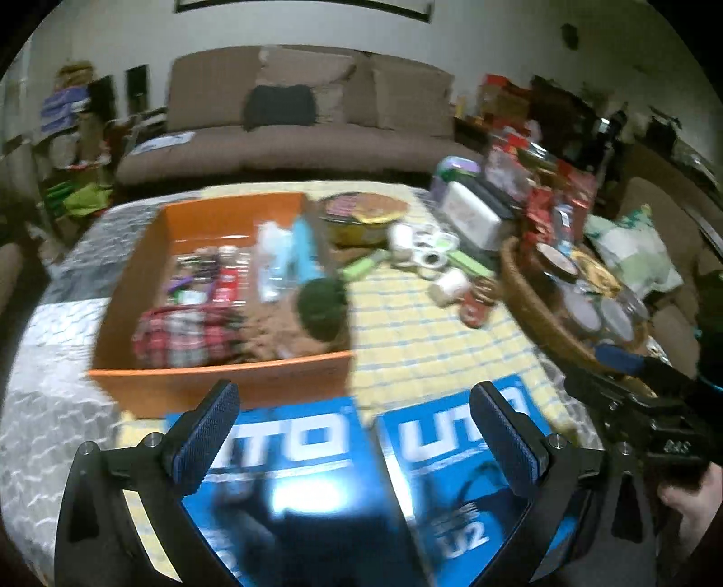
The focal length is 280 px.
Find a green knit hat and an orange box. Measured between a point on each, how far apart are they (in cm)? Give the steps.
Green knit hat: pixel (322, 298), depth: about 24.2 cm
Orange box: pixel (184, 227), depth: about 37.4 cm
Gap in the image plane: about 26.9 cm
Depth gap = 37.4 - 24.2 = 13.2 cm
Straight-line distance = sqrt(gap in the image plane^2 + depth gap^2) = sqrt(26.9^2 + 13.2^2) = 30.0 cm
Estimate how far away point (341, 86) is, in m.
1.226
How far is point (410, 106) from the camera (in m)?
1.346
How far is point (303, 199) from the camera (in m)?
0.410
